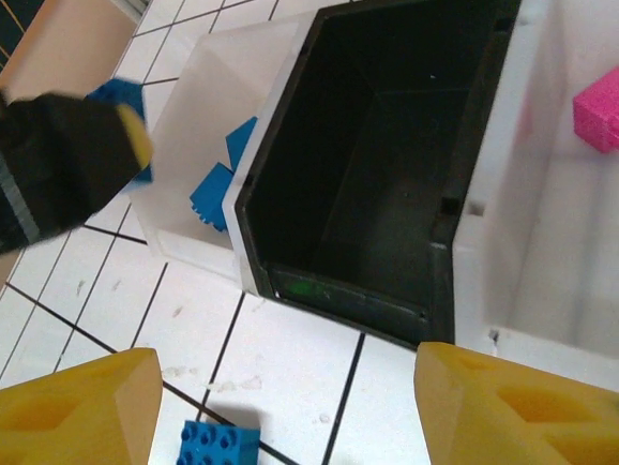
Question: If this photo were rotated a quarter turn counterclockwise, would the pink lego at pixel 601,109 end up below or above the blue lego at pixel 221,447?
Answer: above

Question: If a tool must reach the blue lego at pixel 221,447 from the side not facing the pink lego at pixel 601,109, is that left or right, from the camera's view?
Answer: left

